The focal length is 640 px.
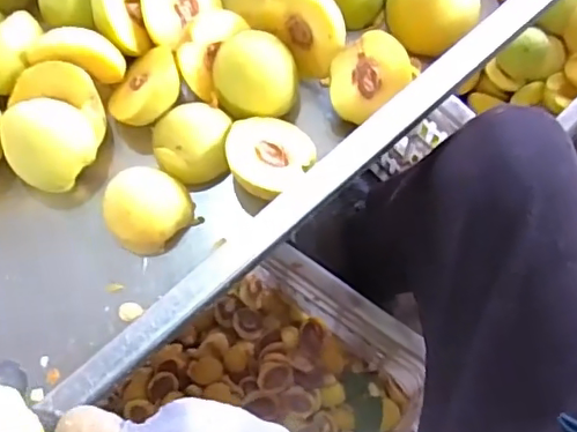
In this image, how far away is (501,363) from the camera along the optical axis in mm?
372

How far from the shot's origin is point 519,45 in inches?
32.02

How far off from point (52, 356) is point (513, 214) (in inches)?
12.55

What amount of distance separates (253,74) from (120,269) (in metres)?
0.166

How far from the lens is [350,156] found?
43.2 cm

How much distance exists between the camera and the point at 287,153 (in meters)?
0.447

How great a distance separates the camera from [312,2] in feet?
1.474

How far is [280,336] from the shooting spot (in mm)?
652

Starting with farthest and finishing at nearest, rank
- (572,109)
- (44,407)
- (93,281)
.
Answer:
(572,109), (93,281), (44,407)

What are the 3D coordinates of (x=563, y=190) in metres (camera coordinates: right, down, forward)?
(0.164, -0.015, 0.381)

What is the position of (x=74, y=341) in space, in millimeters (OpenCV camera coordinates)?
(-148, 87, 442)

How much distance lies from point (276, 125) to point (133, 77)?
112 millimetres

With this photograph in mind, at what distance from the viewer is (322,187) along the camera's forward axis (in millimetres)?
422

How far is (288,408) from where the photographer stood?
0.619 m

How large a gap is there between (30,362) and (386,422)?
344mm

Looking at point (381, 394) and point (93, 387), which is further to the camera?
point (381, 394)

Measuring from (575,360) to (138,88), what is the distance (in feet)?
1.122

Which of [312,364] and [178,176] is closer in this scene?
[178,176]

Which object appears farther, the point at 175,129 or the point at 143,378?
the point at 143,378

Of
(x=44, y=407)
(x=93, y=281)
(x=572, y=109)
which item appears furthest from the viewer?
(x=572, y=109)

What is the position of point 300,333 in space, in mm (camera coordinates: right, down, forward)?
(12, 123, 660)

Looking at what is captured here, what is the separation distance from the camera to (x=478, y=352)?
1.249ft

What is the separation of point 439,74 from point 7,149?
301 mm
